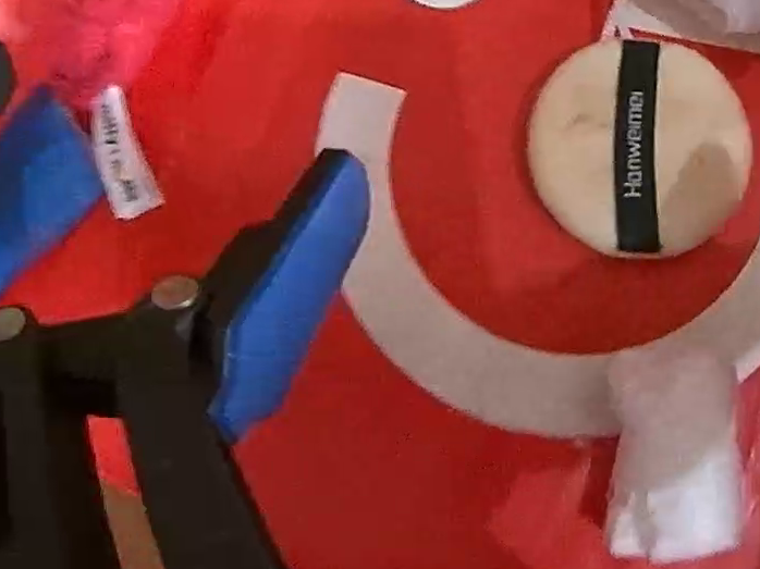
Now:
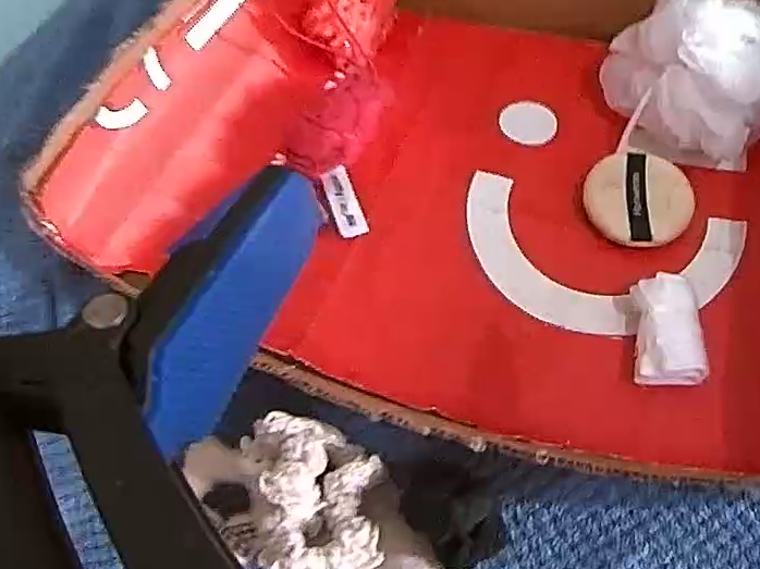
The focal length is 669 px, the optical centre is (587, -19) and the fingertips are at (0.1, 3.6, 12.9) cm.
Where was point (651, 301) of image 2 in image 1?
[647, 409]
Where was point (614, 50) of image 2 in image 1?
out of view
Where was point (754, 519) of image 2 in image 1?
out of view
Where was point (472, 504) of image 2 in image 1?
out of view
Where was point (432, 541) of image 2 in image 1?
out of view
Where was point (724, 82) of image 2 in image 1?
out of view
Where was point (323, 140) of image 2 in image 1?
[83, 44]
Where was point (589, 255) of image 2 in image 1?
[538, 266]
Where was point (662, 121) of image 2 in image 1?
out of view
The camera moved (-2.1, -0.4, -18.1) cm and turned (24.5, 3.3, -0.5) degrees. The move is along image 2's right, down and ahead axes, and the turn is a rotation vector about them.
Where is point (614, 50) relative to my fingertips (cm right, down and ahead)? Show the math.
In image 1: out of view, so can't triangulate
Depth ≈ 35.7 cm
Right of the camera = (x - centre x) * depth / focal length = (614 - 587) * 35.7 / 669 = 1.4 cm
Down from the camera = (y - centre y) * depth / focal length = (50 - (-19)) * 35.7 / 669 = 3.7 cm
Offset = (right, down, depth) - fingertips = (1.4, 3.7, 35.7) - (0.1, 3.6, 12.9) = (1.3, 0.1, 22.8) cm
Between the fingers? no
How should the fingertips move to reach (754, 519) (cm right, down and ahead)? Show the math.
In image 1: out of view, so can't triangulate
Depth ≈ 18.3 cm
Right of the camera ≈ 6.2 cm
Down from the camera ≈ 20.1 cm
Offset = (right, down, depth) - fingertips = (6.2, 20.1, 18.3) - (0.1, 3.6, 12.9) = (6.1, 16.5, 5.4) cm
Between the fingers? no
